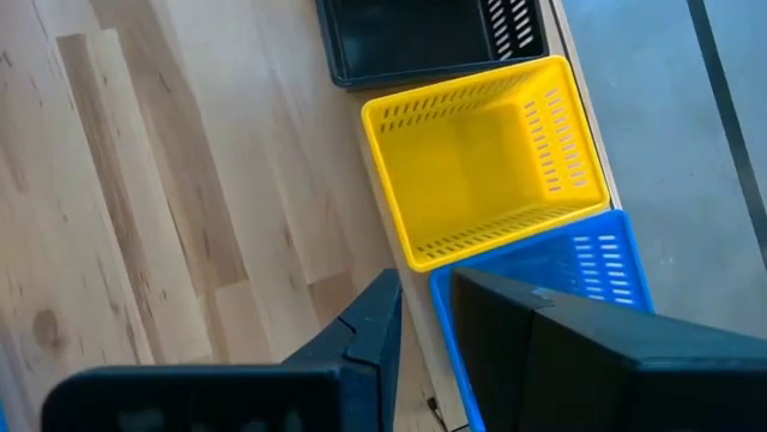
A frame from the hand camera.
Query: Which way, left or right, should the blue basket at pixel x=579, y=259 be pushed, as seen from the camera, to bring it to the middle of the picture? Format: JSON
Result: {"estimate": "left"}
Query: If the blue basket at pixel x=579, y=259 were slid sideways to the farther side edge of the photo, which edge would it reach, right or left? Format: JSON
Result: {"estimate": "left"}
